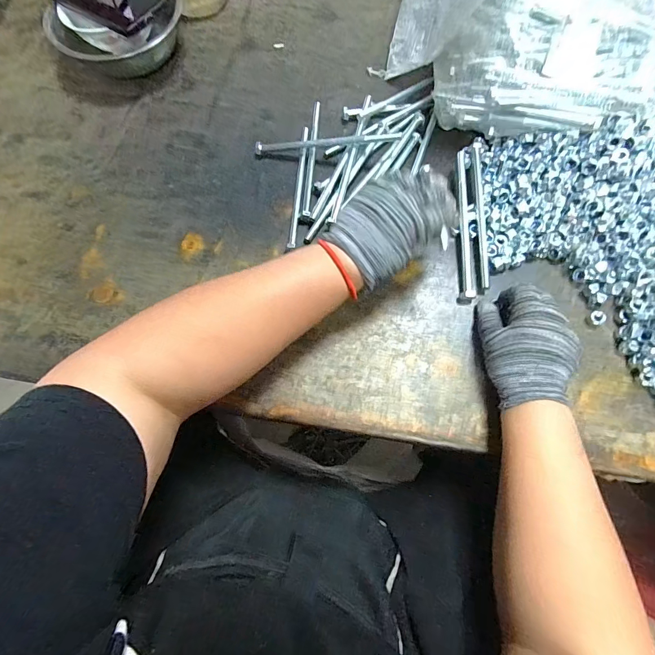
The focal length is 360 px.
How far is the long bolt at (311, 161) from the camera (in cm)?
47.6
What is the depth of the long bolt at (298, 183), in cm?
46.7
